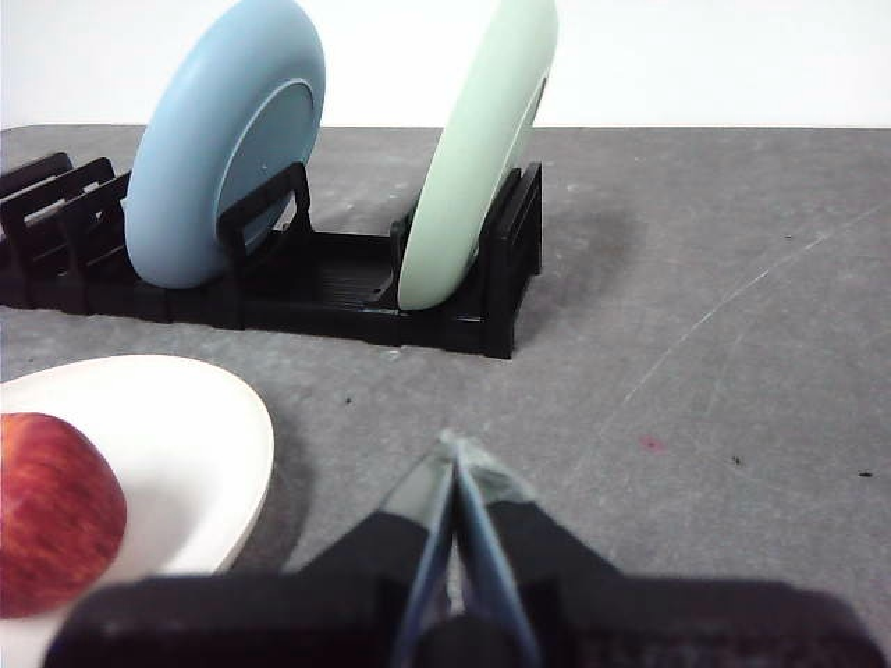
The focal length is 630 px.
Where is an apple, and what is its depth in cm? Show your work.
Location: (50, 508)
Edge pixels: (63, 420), (63, 604)
Apparent size = 604 − 420 = 184 px
Real size ≈ 6.6 cm
Distance from the camera = focal length × real size / apparent size = 630 × 6.6 / 184 = 22.6 cm
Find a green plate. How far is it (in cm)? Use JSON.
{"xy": [479, 148], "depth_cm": 28.2}
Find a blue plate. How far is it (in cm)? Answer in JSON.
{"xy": [222, 148], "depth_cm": 33.7}
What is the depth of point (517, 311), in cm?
40.8
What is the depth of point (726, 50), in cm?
66.9
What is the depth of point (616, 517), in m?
0.266
